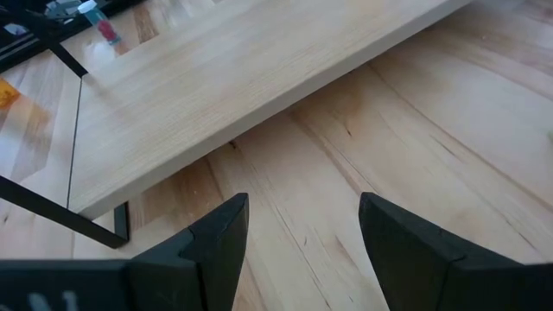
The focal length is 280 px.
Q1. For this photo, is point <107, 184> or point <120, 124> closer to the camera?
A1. point <107, 184>

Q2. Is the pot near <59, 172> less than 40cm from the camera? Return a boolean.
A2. This image doesn't seem to have a pot in it.

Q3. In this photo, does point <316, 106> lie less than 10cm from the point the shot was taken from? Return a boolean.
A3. false

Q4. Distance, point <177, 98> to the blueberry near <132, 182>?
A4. I don't see the blueberry anywhere in the frame.

